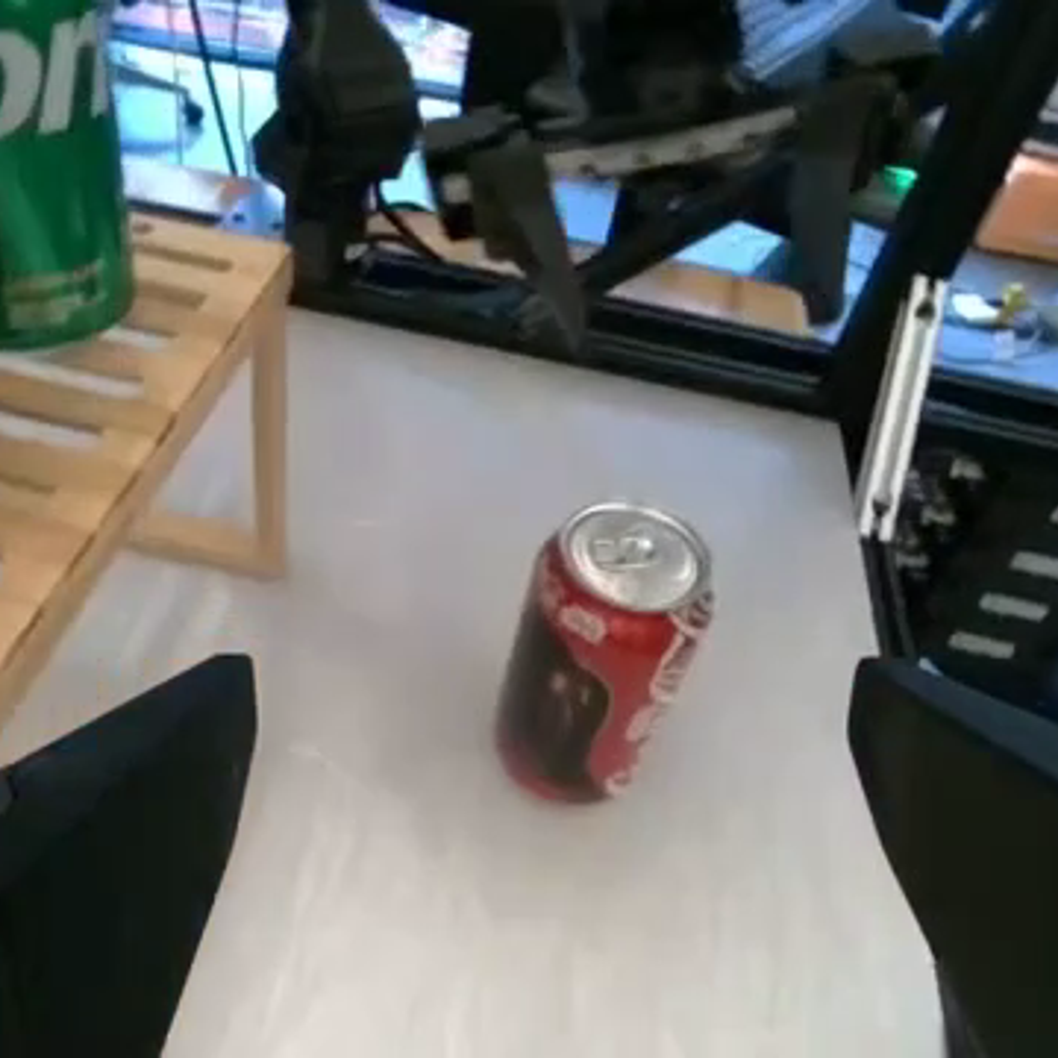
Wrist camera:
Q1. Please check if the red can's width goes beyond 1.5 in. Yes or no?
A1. Yes.

